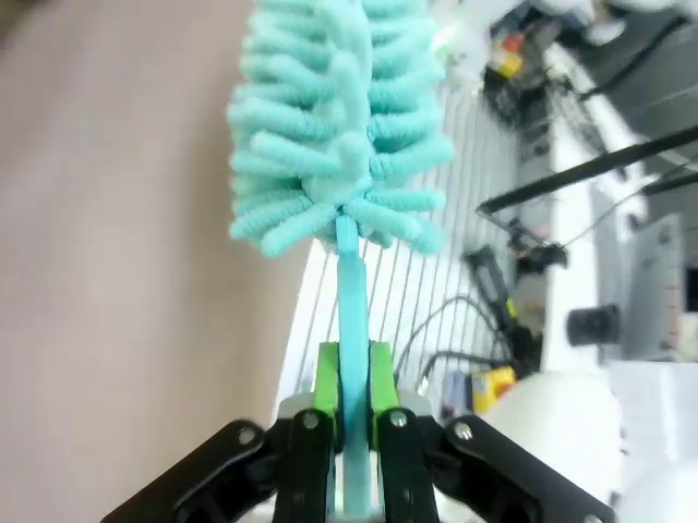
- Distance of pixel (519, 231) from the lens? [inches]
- roughly 27.3 inches
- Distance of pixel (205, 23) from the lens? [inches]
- roughly 15.2 inches
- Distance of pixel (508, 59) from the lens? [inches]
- roughly 31.7 inches
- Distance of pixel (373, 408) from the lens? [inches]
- roughly 4.4 inches
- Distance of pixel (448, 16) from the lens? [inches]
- roughly 25.9 inches
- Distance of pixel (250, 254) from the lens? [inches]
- roughly 15.5 inches
